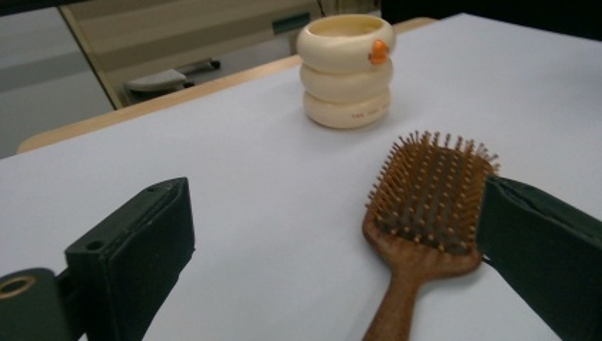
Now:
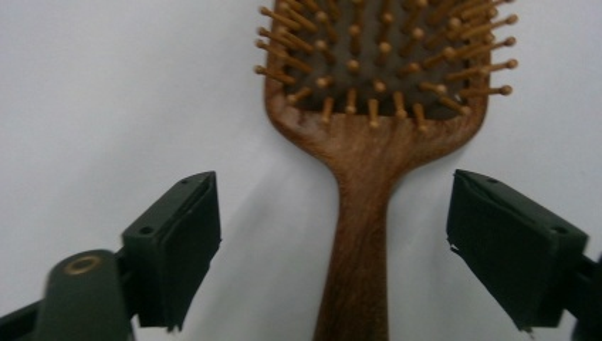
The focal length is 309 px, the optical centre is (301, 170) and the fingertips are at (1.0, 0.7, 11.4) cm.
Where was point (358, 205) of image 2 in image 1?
[401, 281]
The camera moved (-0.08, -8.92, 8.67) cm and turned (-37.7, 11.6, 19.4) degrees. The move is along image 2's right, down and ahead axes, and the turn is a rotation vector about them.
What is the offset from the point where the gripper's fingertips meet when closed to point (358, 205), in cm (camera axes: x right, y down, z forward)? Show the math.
Match in image 1: (401, 281)
Lens distortion: small
With the camera's turn undone = (401, 281) rotated by (37.7, -11.6, -19.4) degrees = (330, 44)
Disparity in y = 44 - 205 = -161 px
Pixels from centre = 44 - 170 = -126 px
Depth = (focal length * move down - pixels from centre * move ahead) / disparity = (309 * (-8.92) - (-126) * 8.67) / (-161) = (-2756.28 - (-1092.42)) / (-161) = -1663.86 / (-161) = 10.3 cm
Right of the camera = (x - centre x) * depth / focal length = (358 - 301) * 10.3 / 309 = 1.9 cm
Down from the camera = (y - centre y) * depth / focal length = (205 - 170) * 10.3 / 309 = 1.2 cm
From the fingertips = (right, down, depth) - fingertips = (1.9, 1.2, 10.3) - (1.0, 0.7, 11.4) = (0.9, 0.5, -1.1) cm
Between the fingers? yes
